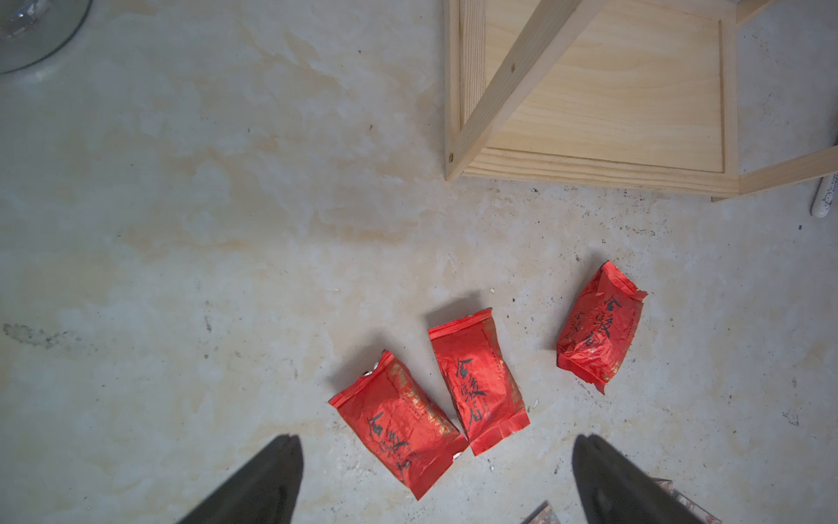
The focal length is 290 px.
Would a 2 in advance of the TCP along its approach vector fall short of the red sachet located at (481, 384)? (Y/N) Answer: Y
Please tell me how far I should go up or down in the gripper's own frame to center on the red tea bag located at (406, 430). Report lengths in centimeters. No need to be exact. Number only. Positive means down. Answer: 10
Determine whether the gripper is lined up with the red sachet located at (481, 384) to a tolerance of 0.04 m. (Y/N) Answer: N
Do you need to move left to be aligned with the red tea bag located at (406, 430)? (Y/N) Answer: Y
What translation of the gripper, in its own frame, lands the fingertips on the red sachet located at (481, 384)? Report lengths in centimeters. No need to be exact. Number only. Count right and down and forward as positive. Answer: 4, 8, 11
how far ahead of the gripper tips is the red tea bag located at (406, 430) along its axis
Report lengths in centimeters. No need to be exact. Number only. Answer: 8
